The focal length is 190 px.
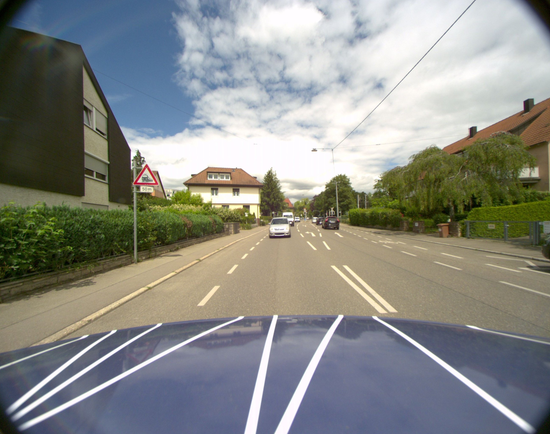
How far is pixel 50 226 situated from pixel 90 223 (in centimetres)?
110

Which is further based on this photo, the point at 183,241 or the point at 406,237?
the point at 406,237

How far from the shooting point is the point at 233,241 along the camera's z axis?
45.8 ft

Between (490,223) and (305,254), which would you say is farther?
(490,223)

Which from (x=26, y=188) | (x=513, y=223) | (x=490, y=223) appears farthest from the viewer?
(x=513, y=223)

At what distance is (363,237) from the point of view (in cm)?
1532

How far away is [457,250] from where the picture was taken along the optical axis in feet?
31.0

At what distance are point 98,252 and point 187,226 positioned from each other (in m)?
5.05

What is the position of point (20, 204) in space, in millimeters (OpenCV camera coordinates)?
(-9181, -446, 7020)

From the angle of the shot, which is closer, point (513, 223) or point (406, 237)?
point (513, 223)

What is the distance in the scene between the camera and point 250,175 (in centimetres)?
3524

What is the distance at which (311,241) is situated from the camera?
12.7 m

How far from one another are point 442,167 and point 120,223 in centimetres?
1837

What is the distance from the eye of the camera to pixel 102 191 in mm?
11671

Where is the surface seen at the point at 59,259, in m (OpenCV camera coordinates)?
(-4.78, 0.95, 4.31)

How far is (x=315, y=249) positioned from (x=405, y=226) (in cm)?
1268

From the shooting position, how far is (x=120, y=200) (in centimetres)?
1350

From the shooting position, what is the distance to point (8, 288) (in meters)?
3.65

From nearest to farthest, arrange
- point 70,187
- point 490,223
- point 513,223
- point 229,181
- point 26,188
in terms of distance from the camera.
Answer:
1. point 26,188
2. point 70,187
3. point 490,223
4. point 513,223
5. point 229,181

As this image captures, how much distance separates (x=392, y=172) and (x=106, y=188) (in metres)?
20.5

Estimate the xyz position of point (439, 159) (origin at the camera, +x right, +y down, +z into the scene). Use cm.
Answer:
(1124, -395, 1320)

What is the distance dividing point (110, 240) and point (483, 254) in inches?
572

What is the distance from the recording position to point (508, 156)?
35.8ft
